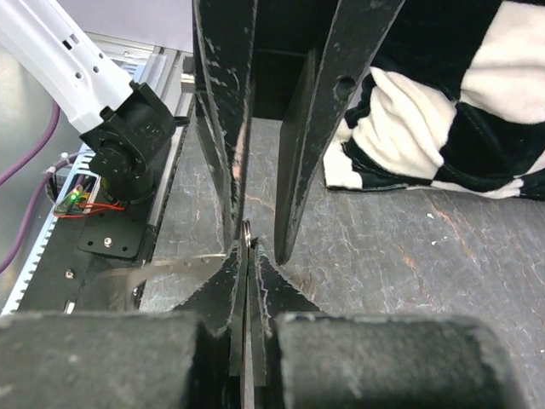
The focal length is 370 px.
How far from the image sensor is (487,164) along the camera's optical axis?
1.720 feet

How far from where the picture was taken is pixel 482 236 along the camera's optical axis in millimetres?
560

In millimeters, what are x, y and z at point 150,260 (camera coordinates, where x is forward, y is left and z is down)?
(430, 145, 66)

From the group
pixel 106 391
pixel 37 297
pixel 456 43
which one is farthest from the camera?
pixel 456 43

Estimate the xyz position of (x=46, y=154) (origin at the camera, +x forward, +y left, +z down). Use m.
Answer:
(0.474, 0.302, -0.067)

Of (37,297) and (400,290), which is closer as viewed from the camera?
(37,297)

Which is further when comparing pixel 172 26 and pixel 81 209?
pixel 172 26

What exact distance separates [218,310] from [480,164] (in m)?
0.54

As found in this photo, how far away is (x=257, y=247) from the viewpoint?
0.441 feet

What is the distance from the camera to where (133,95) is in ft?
1.19

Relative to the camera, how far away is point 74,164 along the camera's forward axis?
0.48m

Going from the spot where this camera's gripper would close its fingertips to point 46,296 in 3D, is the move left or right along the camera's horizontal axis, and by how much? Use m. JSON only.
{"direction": "left", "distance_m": 0.230}

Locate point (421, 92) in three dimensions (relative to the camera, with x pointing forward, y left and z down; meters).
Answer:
(0.487, -0.192, -0.145)

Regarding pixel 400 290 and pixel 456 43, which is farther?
pixel 400 290

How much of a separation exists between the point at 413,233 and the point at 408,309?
0.12 m

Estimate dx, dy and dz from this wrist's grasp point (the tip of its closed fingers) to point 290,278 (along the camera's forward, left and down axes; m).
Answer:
(0.306, -0.032, 0.073)

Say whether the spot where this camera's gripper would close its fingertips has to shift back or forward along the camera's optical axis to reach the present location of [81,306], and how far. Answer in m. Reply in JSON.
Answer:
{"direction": "forward", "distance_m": 0.230}

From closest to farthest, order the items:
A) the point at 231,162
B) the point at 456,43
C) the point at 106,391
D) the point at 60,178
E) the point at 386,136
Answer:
the point at 106,391
the point at 231,162
the point at 456,43
the point at 60,178
the point at 386,136

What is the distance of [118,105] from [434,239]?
0.45 meters

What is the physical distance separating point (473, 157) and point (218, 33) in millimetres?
489

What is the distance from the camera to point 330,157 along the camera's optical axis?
56.4 cm

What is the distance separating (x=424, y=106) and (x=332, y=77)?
0.40 meters

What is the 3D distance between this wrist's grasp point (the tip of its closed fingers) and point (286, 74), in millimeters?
78

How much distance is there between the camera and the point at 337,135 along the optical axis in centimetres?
59.2

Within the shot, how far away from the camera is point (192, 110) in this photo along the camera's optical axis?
1.903ft

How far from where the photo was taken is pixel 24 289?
0.38m

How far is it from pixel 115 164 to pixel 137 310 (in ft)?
0.52
